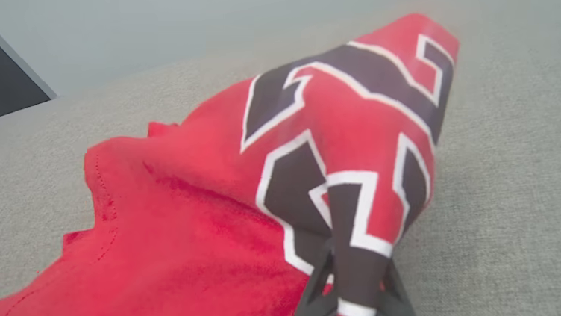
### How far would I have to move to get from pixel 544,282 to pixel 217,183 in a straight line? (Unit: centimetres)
approx. 12.7 cm

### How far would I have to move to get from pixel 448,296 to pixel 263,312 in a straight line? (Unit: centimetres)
approx. 7.5 cm

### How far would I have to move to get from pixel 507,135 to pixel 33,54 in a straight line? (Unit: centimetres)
approx. 95.0 cm

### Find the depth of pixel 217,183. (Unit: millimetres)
approx. 127 mm

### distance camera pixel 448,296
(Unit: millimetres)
approx. 133 mm

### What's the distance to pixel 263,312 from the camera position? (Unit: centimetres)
approx. 11.3 cm

